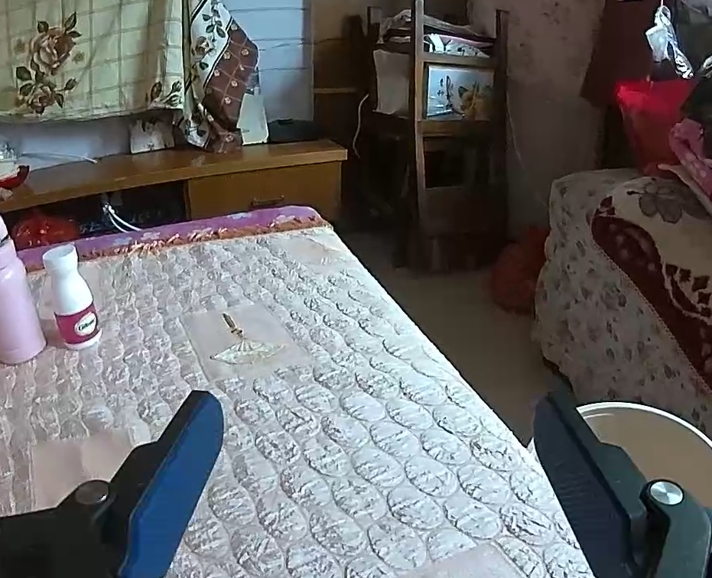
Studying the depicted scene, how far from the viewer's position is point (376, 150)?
1680 mm

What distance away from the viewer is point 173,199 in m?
1.479

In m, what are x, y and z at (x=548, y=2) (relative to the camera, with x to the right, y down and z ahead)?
(0.692, -1.036, 1.368)

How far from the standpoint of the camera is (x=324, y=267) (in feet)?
2.114

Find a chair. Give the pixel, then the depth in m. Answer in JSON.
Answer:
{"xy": [444, 131], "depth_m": 1.479}

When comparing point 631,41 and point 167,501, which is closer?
point 167,501

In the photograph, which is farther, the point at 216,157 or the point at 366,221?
the point at 366,221

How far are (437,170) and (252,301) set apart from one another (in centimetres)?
114.7

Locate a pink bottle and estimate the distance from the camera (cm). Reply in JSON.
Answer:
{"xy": [4, 291], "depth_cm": 39.0}

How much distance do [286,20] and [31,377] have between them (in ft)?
5.270

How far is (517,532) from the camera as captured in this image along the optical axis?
276 millimetres

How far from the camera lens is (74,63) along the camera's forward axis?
124.1cm

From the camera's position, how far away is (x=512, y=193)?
1610 millimetres

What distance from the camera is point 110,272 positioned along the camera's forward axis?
2.047 ft

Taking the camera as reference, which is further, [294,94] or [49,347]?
[294,94]

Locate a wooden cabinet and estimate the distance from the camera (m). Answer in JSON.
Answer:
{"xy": [222, 180], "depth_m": 1.452}

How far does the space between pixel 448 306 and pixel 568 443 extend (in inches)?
53.41

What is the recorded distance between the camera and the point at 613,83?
1.294 meters

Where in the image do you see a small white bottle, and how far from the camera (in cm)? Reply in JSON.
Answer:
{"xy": [73, 298], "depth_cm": 43.6}

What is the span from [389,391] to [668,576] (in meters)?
0.369

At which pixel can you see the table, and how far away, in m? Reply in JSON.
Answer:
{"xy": [299, 360], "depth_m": 0.457}

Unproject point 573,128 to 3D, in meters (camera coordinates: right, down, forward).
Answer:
(0.796, -0.587, 1.525)
